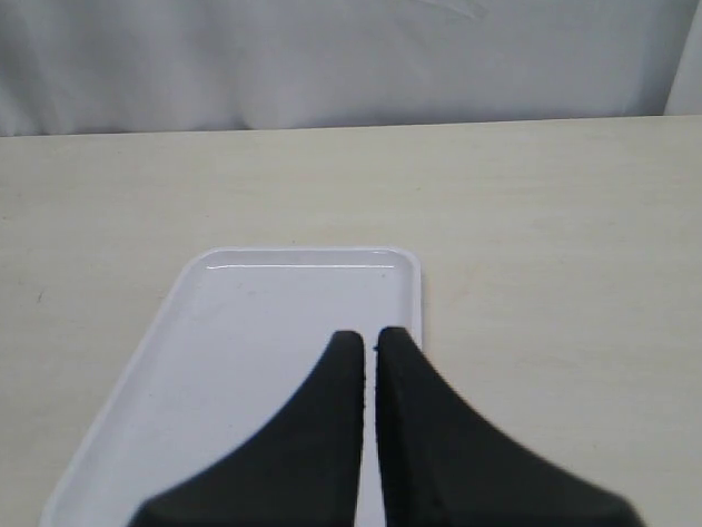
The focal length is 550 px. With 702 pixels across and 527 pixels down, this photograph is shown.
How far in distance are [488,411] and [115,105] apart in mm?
607

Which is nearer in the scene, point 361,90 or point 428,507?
point 428,507

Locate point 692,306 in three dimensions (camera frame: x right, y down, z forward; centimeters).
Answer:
(23.5, 3.0, 38.2)

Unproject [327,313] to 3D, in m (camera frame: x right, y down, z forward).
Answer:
(-0.017, 0.037, 0.406)

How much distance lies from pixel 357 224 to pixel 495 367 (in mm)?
194

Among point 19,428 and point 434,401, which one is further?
point 19,428

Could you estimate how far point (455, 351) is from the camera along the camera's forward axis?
1.198 ft

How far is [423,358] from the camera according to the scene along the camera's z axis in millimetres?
101

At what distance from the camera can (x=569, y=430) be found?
0.314 meters

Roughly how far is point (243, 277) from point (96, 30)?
40.4cm

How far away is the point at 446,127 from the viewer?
64.9 cm

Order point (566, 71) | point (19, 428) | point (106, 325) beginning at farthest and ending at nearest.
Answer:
point (566, 71) → point (106, 325) → point (19, 428)

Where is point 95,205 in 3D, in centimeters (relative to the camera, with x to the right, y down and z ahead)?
(-26.2, -6.0, 56.4)

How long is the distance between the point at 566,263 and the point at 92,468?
353 millimetres

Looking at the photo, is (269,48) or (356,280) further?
(269,48)

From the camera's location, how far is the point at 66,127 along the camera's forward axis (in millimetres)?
730

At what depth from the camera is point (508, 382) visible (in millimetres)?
342

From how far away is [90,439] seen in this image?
0.326 m

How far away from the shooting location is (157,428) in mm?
340

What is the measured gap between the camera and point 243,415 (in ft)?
1.123

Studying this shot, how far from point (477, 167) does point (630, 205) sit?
146 mm

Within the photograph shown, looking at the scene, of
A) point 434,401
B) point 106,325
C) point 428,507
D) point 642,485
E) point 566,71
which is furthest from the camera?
point 566,71

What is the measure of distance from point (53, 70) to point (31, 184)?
16.7cm
